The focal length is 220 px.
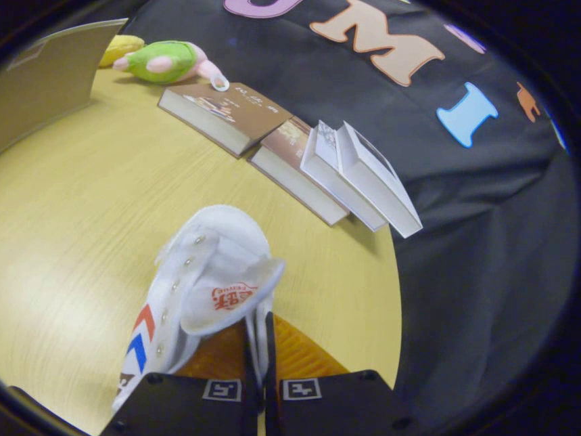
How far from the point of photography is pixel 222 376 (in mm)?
68

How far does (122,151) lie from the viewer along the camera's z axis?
184 millimetres

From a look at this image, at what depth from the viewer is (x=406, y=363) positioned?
423 mm

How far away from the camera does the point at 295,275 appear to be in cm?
25.1

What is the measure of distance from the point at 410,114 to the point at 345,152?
47.1cm

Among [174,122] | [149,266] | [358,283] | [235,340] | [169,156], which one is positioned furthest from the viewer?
[358,283]

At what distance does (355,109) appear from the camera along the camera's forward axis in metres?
0.604

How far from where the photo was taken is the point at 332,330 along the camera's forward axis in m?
0.236

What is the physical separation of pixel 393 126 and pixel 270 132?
49.3 cm

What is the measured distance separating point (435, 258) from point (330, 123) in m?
0.606

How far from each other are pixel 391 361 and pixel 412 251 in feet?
1.737

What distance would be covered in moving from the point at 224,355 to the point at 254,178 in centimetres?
26.1

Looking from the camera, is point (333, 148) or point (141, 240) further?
point (333, 148)

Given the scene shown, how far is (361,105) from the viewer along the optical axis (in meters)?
0.592

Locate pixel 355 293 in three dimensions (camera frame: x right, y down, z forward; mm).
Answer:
(101, 126, 306)

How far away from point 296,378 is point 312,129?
522mm

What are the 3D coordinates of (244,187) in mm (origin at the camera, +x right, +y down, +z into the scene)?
(-58, -46, 281)

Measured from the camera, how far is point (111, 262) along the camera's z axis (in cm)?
13.0

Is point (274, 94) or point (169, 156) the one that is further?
point (274, 94)

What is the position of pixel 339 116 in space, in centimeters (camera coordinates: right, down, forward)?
(16.6, -37.1, 62.7)

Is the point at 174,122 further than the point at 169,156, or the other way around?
the point at 174,122

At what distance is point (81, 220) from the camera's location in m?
0.125

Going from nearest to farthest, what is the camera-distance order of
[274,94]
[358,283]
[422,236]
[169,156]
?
[169,156], [358,283], [274,94], [422,236]
